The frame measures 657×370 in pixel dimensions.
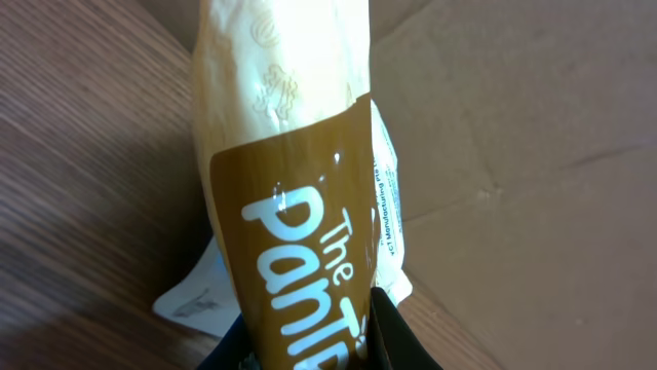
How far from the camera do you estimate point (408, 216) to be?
0.319 metres

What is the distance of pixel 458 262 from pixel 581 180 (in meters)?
0.143

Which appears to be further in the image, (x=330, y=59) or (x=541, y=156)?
(x=541, y=156)

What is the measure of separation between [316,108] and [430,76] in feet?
0.605

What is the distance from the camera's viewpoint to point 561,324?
0.362 m

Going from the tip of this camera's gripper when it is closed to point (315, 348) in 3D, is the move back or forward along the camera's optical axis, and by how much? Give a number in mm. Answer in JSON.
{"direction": "back", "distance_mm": 27}

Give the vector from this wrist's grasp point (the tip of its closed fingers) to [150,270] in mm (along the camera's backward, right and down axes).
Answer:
(-87, -96, 13)

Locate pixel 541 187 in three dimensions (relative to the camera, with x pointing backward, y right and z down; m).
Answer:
(-0.253, 0.166, 0.003)

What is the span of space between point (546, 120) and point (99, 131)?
0.905 feet

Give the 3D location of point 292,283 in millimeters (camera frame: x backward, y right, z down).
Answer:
(-64, -6, 19)

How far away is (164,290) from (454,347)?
12.35 inches

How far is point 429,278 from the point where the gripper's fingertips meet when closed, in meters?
0.307

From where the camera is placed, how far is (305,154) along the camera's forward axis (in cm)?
6.1

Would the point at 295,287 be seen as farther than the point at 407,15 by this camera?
No

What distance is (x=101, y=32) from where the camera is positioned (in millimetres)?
207

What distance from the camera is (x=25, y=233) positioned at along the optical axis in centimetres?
15.1

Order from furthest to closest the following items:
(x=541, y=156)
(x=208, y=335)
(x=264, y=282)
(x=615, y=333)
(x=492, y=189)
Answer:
1. (x=615, y=333)
2. (x=492, y=189)
3. (x=541, y=156)
4. (x=208, y=335)
5. (x=264, y=282)

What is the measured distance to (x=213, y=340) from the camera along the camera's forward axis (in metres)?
0.191

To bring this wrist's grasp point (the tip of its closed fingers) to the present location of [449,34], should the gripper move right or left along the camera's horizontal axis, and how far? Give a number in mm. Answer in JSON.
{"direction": "right", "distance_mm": 75}

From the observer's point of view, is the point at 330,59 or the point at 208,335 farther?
the point at 208,335

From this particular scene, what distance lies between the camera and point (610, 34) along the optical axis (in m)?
0.177

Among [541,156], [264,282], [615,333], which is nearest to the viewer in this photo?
[264,282]

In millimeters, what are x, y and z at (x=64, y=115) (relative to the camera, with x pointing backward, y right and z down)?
(-178, -141, -37)

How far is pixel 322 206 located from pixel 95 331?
15.7 centimetres

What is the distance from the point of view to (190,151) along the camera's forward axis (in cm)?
22.2

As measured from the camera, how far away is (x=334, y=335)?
0.069 meters

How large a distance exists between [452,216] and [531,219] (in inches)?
2.46
